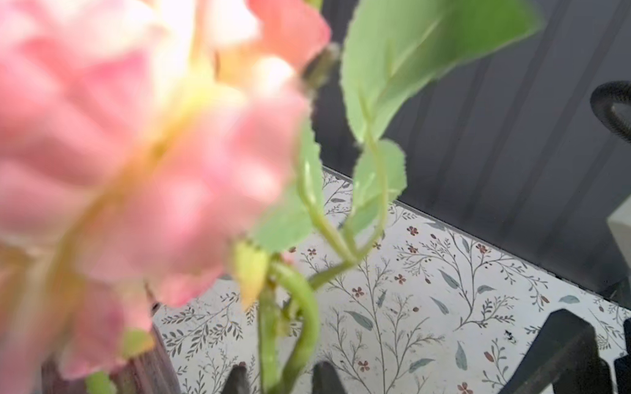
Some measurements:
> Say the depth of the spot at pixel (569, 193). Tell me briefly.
The camera sees the spot at pixel (569, 193) at a depth of 23.6 inches.
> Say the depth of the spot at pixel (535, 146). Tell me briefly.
The camera sees the spot at pixel (535, 146) at a depth of 23.1 inches.
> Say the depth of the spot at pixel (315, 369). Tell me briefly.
The camera sees the spot at pixel (315, 369) at a depth of 3.8 inches.
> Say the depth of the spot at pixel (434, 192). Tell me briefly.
The camera sees the spot at pixel (434, 192) at a depth of 27.4 inches.
